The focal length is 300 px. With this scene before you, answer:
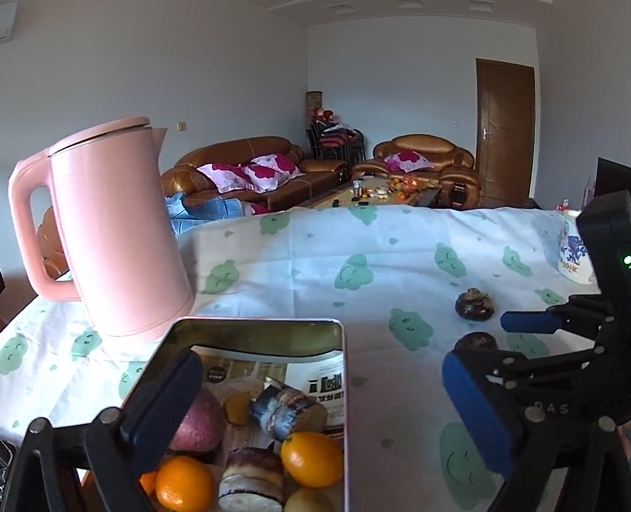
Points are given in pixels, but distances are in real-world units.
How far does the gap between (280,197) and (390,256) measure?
2.180m

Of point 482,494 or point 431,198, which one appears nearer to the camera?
point 482,494

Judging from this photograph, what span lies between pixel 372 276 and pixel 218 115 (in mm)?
3166

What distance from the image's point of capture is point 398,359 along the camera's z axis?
246 mm

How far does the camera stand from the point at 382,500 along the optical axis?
13.1cm

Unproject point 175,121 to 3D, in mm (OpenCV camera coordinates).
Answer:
(-1351, -1310, 2430)

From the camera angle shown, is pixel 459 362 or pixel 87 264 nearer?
pixel 459 362

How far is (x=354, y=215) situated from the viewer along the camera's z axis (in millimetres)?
435

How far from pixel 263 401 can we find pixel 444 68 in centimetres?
457.2

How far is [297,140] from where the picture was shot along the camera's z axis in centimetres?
426.4

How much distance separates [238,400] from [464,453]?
165 millimetres

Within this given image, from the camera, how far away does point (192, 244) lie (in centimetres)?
41.1

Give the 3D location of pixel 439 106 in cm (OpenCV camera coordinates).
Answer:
(173.5, -214.0, 357.6)

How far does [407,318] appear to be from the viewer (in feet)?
0.983

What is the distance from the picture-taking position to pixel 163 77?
216.4 cm

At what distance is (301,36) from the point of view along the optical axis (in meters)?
3.815

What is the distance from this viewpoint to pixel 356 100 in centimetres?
405.4

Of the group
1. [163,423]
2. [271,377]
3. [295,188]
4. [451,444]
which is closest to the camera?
[163,423]

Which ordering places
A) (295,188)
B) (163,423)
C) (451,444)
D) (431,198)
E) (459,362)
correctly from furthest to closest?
(295,188), (431,198), (451,444), (459,362), (163,423)

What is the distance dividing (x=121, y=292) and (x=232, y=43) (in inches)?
143.61

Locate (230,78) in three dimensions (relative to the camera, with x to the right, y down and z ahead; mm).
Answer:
(-982, -2051, 2897)

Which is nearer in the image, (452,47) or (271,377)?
(271,377)

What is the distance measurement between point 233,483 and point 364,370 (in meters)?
0.149
